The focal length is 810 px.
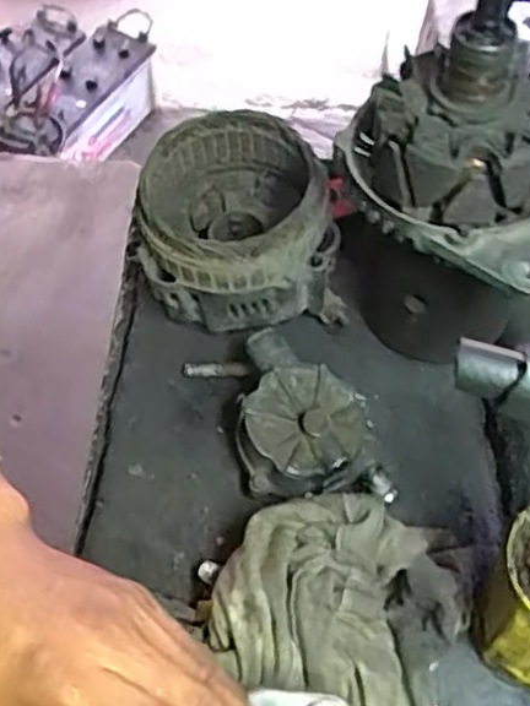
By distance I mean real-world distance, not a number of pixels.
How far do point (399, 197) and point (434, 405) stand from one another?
0.171 metres

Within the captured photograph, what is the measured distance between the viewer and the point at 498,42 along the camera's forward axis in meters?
0.405

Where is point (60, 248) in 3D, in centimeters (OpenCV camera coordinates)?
(-43.8, -22.5, 174.0)

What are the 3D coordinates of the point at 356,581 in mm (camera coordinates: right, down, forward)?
(55, 139, 490)

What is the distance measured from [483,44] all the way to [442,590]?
0.291 m

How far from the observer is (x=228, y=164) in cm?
61.7

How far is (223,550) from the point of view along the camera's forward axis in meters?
0.514

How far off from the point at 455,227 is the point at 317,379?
138 millimetres

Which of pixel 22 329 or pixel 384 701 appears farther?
pixel 22 329

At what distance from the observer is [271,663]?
42.6 cm

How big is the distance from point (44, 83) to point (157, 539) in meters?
1.848

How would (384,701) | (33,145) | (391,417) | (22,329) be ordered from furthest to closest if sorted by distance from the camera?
(33,145), (22,329), (391,417), (384,701)

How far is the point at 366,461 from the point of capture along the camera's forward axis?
52.0 cm

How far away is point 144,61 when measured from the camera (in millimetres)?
2249

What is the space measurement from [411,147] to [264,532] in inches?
9.39

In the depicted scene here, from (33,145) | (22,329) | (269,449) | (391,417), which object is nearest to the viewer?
(269,449)

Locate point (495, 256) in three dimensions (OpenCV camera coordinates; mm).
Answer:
(127, -53, 445)

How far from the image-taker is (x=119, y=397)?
1.921 ft

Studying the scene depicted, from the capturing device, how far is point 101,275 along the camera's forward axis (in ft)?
5.669

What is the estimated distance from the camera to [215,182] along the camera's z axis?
2.078 ft

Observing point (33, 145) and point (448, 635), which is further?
point (33, 145)

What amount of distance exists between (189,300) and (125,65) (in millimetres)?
1844

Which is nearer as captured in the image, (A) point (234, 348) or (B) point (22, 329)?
(A) point (234, 348)
